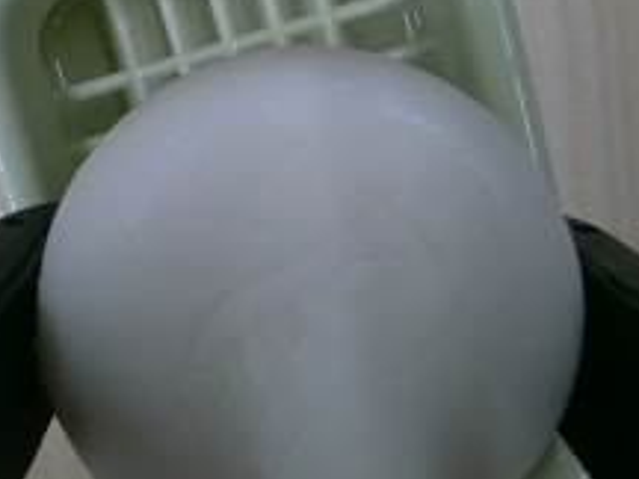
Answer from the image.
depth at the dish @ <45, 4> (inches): 3.7
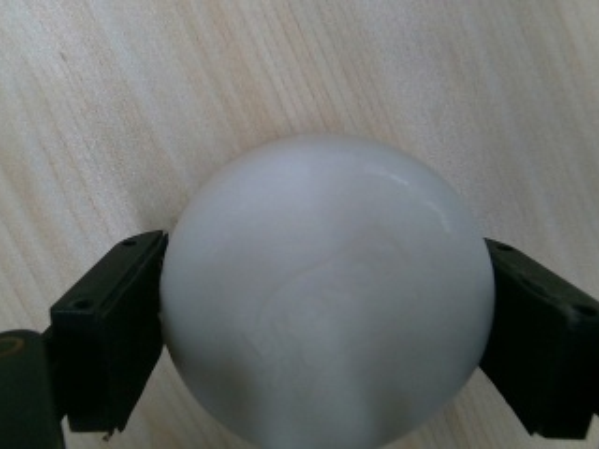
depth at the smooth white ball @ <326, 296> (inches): 2.6
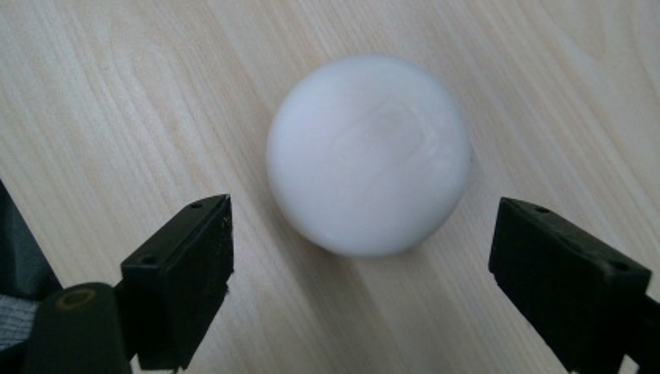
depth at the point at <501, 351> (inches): 5.6
